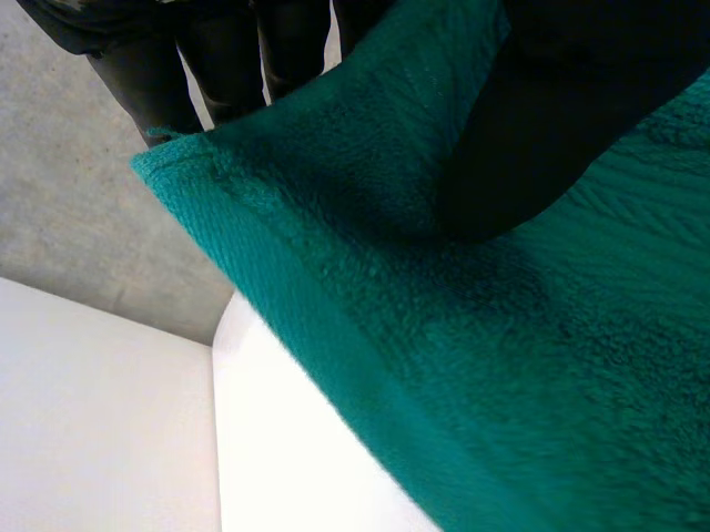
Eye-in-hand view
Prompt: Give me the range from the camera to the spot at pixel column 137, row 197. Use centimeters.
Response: 55.7

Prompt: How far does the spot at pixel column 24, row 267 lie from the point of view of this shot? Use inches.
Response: 21.4

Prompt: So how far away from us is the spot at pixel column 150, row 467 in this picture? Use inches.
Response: 15.2

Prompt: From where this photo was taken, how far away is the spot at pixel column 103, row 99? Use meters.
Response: 0.510

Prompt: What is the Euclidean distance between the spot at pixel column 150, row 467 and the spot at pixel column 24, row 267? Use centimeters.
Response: 33.3

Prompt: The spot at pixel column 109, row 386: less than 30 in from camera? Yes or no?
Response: Yes.

